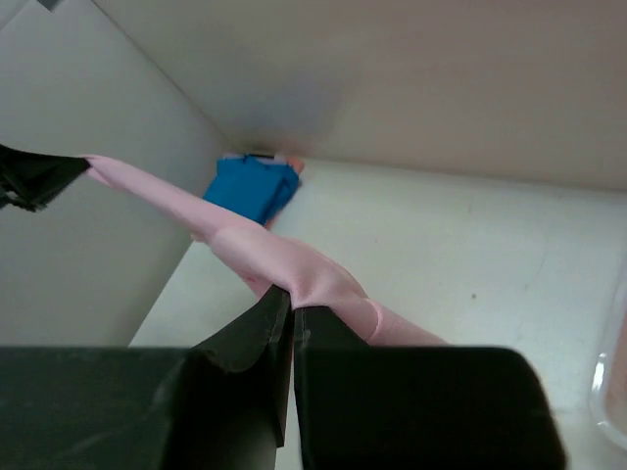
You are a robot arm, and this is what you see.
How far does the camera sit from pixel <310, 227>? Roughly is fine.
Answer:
The distance between the lens and pixel <310, 227> is 81 cm.
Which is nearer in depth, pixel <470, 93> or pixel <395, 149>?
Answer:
Between pixel <470, 93> and pixel <395, 149>, the one that comes first in depth is pixel <470, 93>.
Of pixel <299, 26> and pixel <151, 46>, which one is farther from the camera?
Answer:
Of the pair pixel <151, 46> and pixel <299, 26>, the one farther out is pixel <151, 46>.
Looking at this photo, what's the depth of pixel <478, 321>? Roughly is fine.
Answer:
The z-distance from the camera to pixel <478, 321> is 56 cm.
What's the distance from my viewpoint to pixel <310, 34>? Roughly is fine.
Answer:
The z-distance from the camera to pixel <310, 34> is 54 cm.
